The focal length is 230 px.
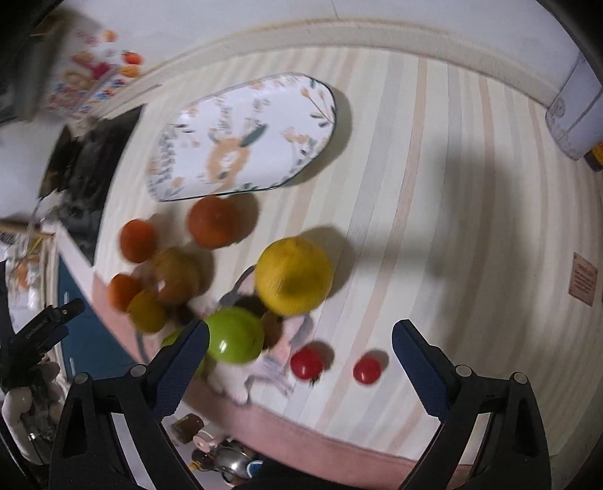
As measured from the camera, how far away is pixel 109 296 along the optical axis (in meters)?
0.25

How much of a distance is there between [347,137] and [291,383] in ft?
0.84

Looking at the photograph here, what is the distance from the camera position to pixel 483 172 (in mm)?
166

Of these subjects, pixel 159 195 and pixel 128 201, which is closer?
pixel 159 195

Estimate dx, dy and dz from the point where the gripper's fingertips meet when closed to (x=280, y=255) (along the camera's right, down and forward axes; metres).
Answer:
(-0.015, -0.037, 0.039)

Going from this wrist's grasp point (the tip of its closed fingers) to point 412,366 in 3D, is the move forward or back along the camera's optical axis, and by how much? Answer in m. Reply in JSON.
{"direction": "back", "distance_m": 0.046}

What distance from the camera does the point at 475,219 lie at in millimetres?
169

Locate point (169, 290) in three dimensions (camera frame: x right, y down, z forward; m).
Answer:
(-0.137, 0.036, 0.217)

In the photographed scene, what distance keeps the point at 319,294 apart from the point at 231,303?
113 mm

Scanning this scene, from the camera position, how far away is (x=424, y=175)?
0.614 ft

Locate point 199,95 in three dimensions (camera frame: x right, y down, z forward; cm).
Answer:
(-17.1, -27.2, 29.9)

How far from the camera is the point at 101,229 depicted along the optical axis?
0.37 meters

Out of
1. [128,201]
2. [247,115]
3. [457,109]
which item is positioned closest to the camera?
[457,109]

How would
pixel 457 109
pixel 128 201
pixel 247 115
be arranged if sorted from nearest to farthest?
pixel 457 109 → pixel 247 115 → pixel 128 201

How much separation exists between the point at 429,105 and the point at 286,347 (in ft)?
0.98

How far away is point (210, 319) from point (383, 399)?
0.587ft

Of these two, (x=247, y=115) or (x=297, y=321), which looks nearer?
(x=297, y=321)

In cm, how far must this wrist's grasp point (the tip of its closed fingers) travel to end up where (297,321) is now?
9.0

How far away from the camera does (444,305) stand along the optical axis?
0.17 metres

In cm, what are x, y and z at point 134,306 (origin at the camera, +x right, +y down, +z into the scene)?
(-20.2, 6.1, 22.9)

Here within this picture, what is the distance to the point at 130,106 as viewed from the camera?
40.6cm

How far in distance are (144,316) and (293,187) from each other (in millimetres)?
230

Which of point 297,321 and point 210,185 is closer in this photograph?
point 297,321

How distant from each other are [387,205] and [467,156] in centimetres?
10.6

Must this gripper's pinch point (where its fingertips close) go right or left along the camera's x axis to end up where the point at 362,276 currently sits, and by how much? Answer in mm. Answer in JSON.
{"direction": "right", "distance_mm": 54}

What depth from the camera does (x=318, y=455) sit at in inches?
7.60

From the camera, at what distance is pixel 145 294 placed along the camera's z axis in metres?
0.24
